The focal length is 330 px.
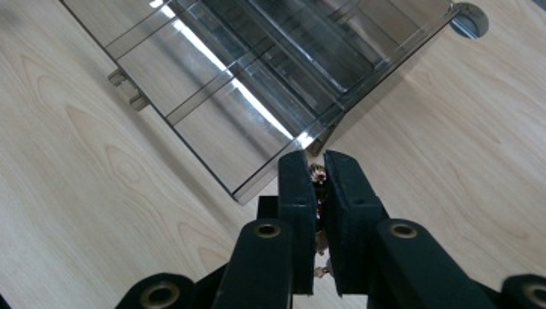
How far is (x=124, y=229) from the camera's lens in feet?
0.920

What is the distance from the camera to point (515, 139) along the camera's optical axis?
32.6 centimetres

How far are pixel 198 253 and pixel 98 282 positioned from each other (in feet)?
0.266

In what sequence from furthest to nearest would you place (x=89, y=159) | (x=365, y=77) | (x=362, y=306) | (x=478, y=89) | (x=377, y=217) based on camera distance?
(x=478, y=89), (x=89, y=159), (x=362, y=306), (x=365, y=77), (x=377, y=217)

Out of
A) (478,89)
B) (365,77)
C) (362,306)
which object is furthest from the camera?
(478,89)

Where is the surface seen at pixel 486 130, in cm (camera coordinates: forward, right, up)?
(32.7, 21.9, 2.5)

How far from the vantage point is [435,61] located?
1.137 feet

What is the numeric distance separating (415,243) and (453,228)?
0.274 m

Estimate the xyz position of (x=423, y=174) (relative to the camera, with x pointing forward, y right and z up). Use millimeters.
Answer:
(309, 145, -19)

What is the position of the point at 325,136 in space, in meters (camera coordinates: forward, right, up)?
(0.260, 0.042, 0.014)

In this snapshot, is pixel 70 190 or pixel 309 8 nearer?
pixel 70 190

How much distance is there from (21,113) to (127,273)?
17.7 centimetres

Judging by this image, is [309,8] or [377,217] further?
[309,8]

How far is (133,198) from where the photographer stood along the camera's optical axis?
28.8 centimetres

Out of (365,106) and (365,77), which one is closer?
(365,77)

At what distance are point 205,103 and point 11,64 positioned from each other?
187mm

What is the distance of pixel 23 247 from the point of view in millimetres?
272

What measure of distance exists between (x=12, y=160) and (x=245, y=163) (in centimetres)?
20.2

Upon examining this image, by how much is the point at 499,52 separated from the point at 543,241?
0.206 meters

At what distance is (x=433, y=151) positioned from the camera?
317 millimetres

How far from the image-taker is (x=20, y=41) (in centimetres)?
32.6

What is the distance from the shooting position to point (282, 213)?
79 millimetres

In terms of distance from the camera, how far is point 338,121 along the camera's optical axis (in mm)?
221
